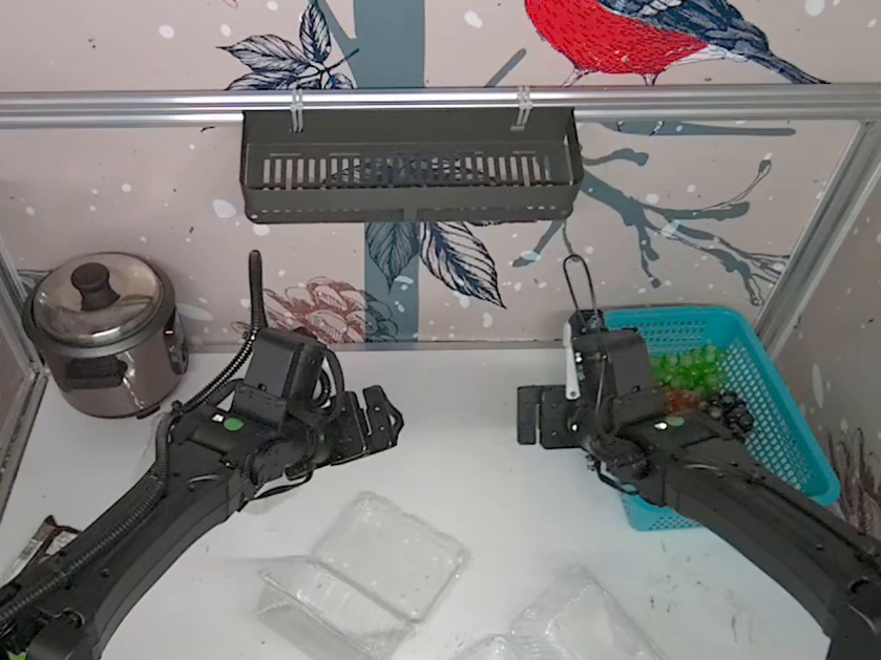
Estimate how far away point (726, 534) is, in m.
0.59
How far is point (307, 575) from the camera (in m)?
0.95
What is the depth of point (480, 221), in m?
1.12
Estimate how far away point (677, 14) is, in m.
0.90
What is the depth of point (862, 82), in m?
0.94
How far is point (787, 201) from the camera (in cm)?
106.9
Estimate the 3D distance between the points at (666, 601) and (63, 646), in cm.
75.9
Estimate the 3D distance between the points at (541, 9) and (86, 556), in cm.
79.6
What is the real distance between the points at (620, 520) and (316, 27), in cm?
73.6
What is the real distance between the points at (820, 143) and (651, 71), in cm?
25.8
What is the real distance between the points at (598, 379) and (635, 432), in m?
0.07
